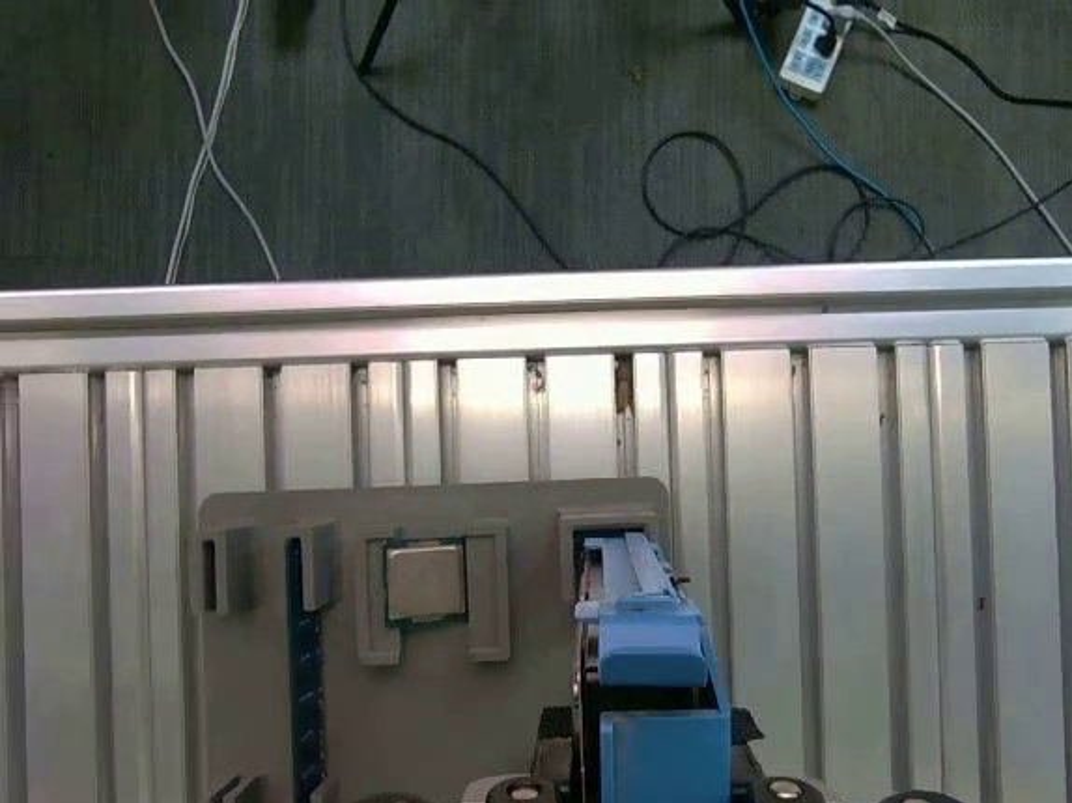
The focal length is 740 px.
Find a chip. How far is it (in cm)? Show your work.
Pixel: (426, 581)
Edge pixels: (422, 543), (427, 621)
Apparent size = sqrt((427 - 422)^2 + (621 - 543)^2) = 78 px
Real size: about 3.3 cm
Distance = focal length * real size / apparent size = 740 * 3.3 / 78 = 31.3 cm
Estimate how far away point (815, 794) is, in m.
0.11
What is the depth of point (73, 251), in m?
1.18
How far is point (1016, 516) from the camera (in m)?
0.34
